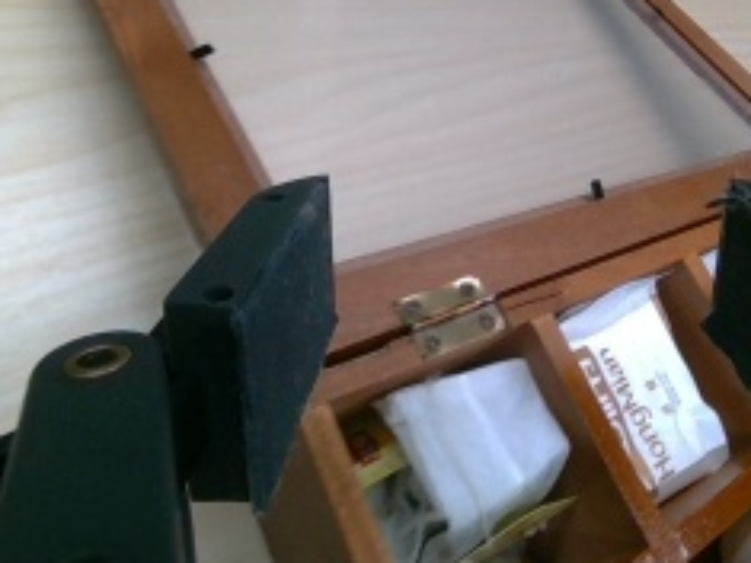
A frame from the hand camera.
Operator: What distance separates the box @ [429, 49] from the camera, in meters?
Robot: Roughly 0.286m from the viewpoint.
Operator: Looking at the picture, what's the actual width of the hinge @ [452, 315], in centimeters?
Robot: It measures about 1.4cm.
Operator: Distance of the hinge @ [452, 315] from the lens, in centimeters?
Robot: It's about 16.2cm away.
